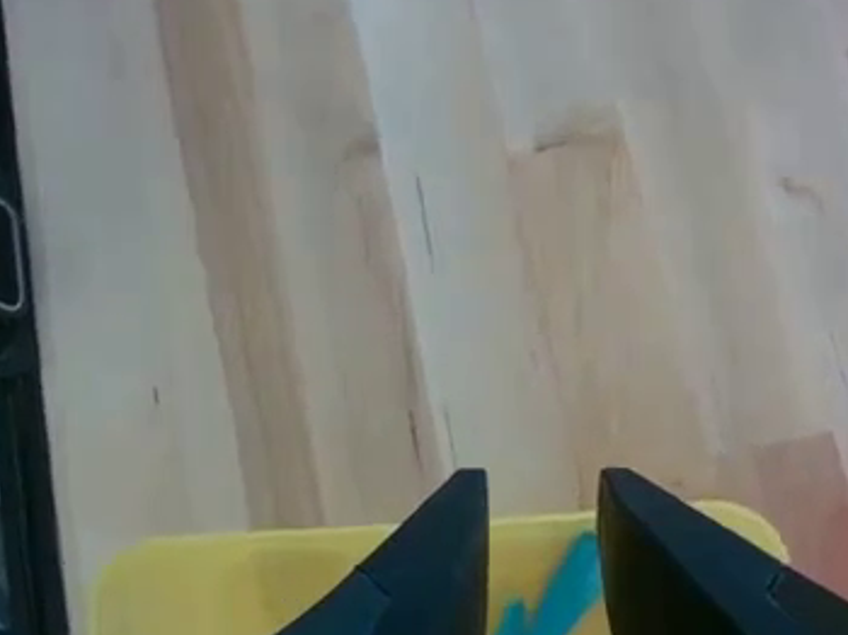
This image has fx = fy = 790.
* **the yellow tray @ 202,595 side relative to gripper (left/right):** left
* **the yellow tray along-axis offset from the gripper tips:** 9 cm
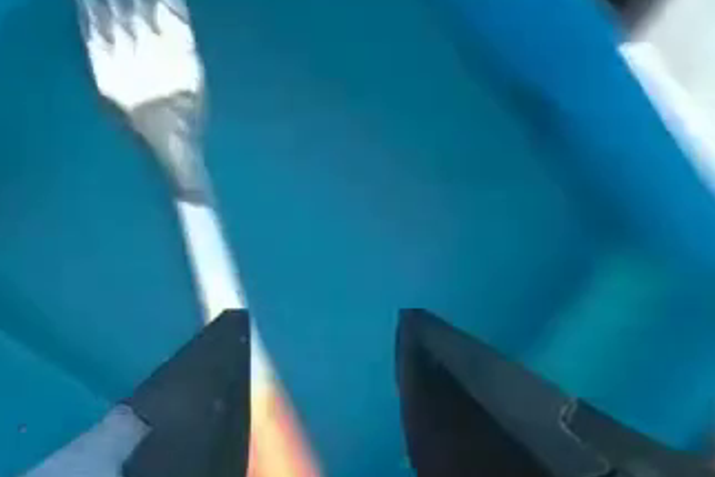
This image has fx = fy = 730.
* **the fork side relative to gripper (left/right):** left
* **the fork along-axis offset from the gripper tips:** 13 cm
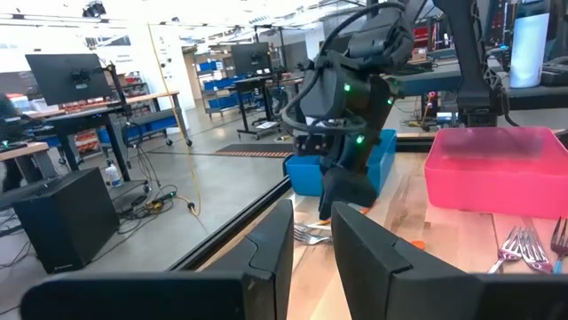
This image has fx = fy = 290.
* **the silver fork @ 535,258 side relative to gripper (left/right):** right
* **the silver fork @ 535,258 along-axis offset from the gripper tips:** 17 cm
